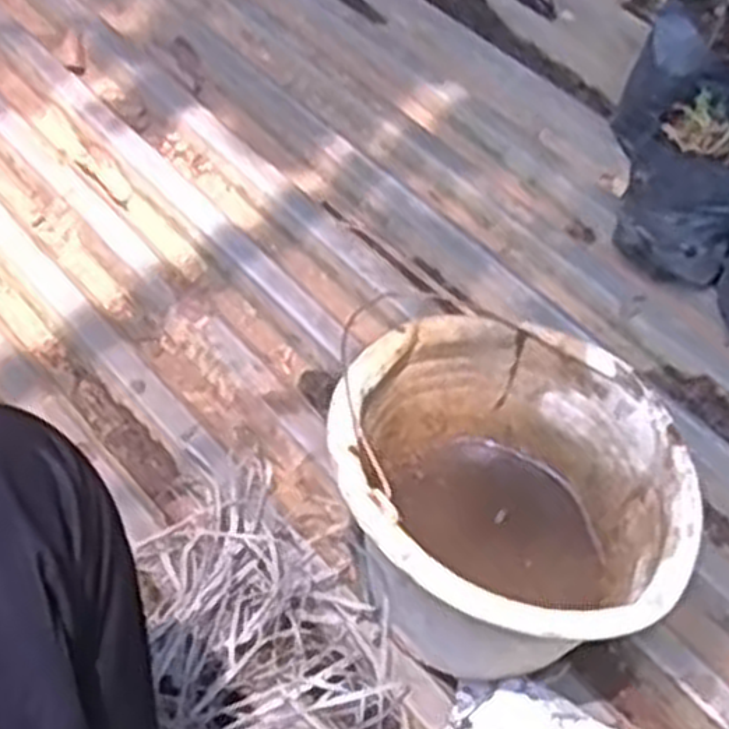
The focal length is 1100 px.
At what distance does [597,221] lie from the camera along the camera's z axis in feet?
3.669

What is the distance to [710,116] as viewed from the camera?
0.989m

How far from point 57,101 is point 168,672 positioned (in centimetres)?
70.2

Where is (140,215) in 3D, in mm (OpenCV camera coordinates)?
(-224, -147, 1106)

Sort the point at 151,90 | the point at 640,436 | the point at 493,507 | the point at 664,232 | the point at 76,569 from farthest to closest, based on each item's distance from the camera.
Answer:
the point at 151,90
the point at 664,232
the point at 493,507
the point at 640,436
the point at 76,569

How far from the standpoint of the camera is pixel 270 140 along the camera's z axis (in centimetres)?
117.7

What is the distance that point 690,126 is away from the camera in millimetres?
994

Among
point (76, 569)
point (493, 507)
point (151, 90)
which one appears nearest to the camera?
point (76, 569)

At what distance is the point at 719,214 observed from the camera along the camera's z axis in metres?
0.978

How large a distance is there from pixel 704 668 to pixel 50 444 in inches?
20.69

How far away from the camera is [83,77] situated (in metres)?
1.226

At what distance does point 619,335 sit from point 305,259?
303 mm

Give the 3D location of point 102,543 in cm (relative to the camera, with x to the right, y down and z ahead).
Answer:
(-11.9, 8.1, 49.2)

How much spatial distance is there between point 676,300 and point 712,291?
0.034 meters

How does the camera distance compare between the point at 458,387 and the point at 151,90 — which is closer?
the point at 458,387

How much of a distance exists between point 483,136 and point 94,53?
44.0 cm

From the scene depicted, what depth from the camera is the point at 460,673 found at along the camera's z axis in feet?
2.487

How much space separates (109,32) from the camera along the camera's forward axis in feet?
4.145

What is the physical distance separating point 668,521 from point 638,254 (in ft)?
1.308

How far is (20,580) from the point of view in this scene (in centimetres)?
42.5

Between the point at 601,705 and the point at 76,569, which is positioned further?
the point at 601,705

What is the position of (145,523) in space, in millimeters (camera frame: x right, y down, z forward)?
(-173, 126, 859)

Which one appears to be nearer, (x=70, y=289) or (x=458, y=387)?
(x=458, y=387)
